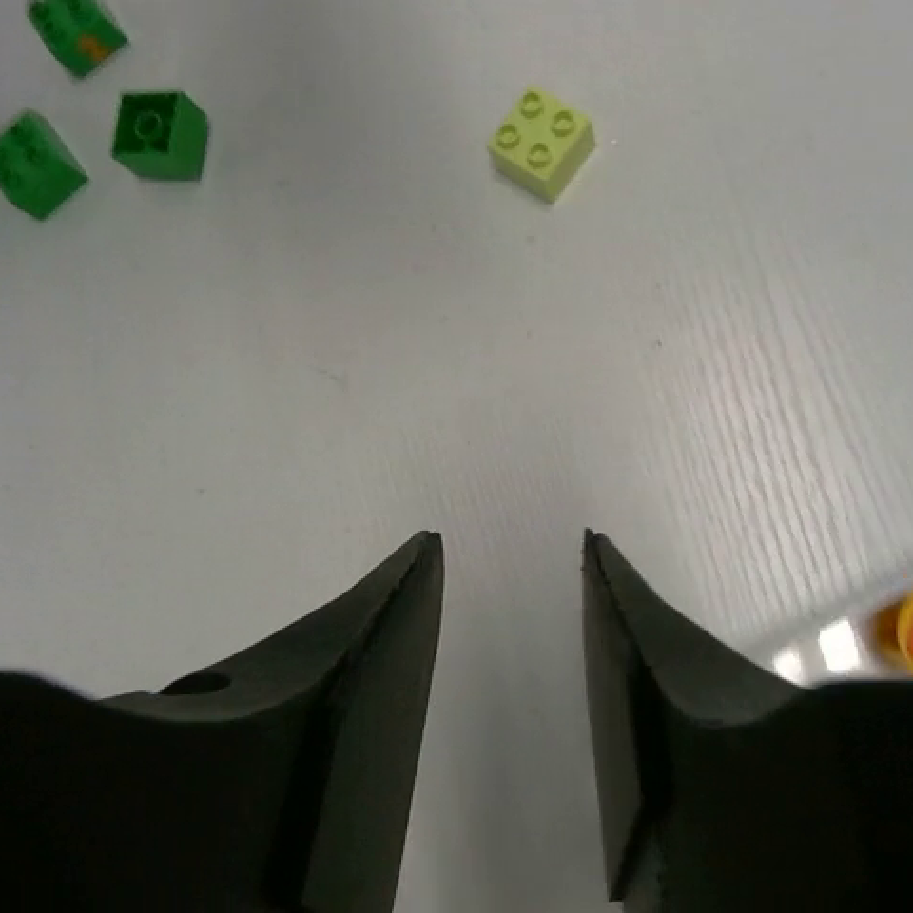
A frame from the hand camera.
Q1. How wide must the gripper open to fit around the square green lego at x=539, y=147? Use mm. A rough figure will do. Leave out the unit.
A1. 34

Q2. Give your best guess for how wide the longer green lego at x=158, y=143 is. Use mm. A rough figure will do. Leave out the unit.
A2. 40

